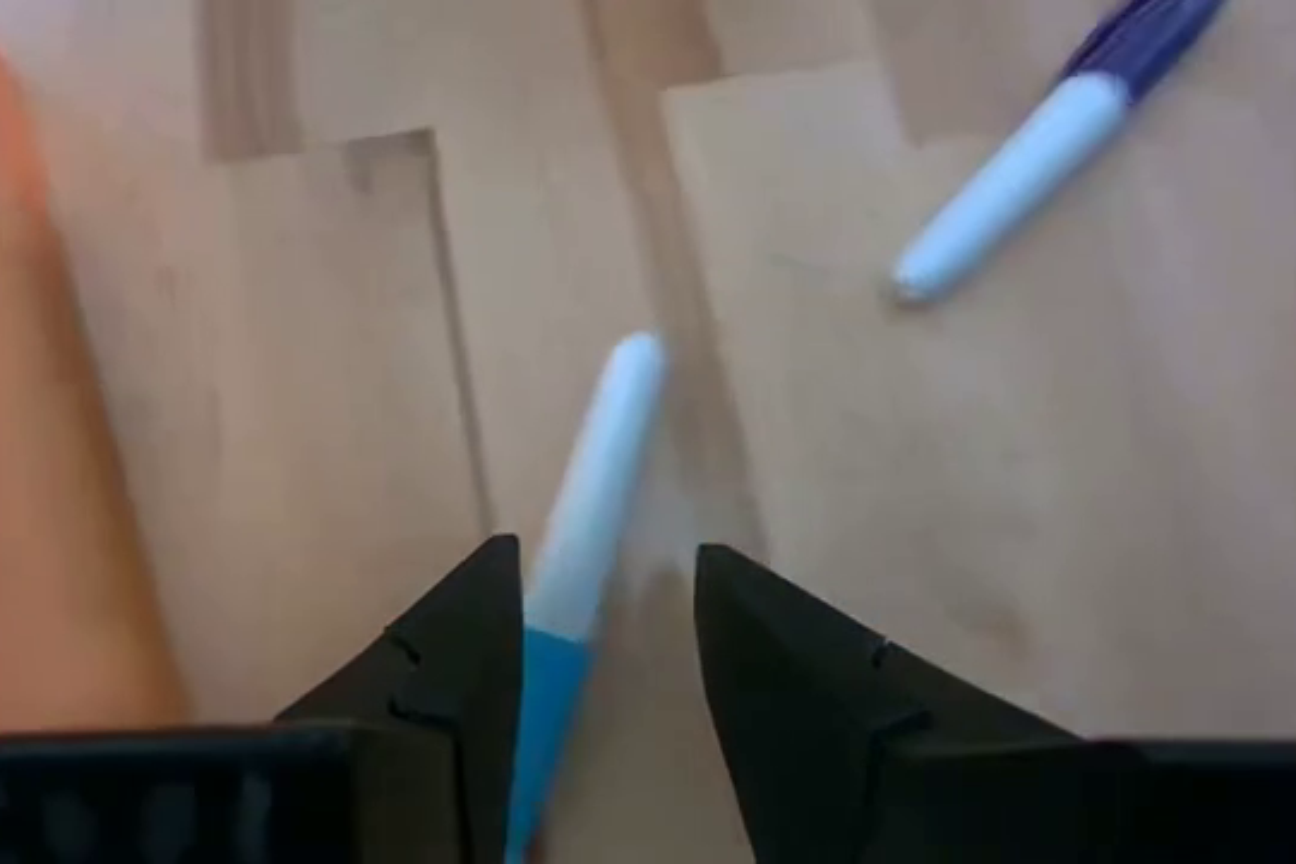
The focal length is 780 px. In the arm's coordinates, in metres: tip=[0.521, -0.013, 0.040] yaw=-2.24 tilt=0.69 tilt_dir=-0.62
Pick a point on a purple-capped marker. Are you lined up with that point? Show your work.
Purple-capped marker: pixel (1033, 145)
Where the gripper would land if lowered straight down: (615, 588)
Offset right in the picture ≈ 0.076 m
Offset up in the picture ≈ 0.074 m
Picture right, in the arm's axes = (cos(yaw), sin(yaw)) = (cos(-2.24), sin(-2.24)) = (-0.620, -0.784)
Picture up, in the arm's axes = (-sin(yaw), cos(yaw)) = (0.784, -0.620)
Move = offset right × picture right + offset up × picture up = 0.076 × (-0.620, -0.784) + 0.074 × (0.784, -0.620) = (0.011, -0.105) m
Target = tip + move = (0.521, -0.013) + (0.011, -0.105) = (0.532, -0.118) m
Length of the move = √(0.011² + (-0.105)²) = 0.106 m
Lined up (within 0.02 m)? 0.106 ≥ 0.02, so no
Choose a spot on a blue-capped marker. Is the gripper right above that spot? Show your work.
Blue-capped marker: pixel (586, 514)
Where the gripper would land if lowered straight down: (615, 588)
Offset right in the picture ≈ -0.004 m
Offset up in the picture ≈ 0.011 m
Picture right, in the arm's axes = (cos(yaw), sin(yaw)) = (cos(-2.24), sin(-2.24)) = (-0.620, -0.784)
Picture up, in the arm's axes = (-sin(yaw), cos(yaw)) = (0.784, -0.620)
Move = offset right × picture right + offset up × picture up = -0.004 × (-0.620, -0.784) + 0.011 × (0.784, -0.620) = (0.011, -0.004) m
Target = tip + move = (0.521, -0.013) + (0.011, -0.004) = (0.532, -0.017) m
Length of the move = √(0.011² + (-0.004)²) = 0.012 m
Lined up (within 0.02 m)? 0.012 < 0.02, so yes
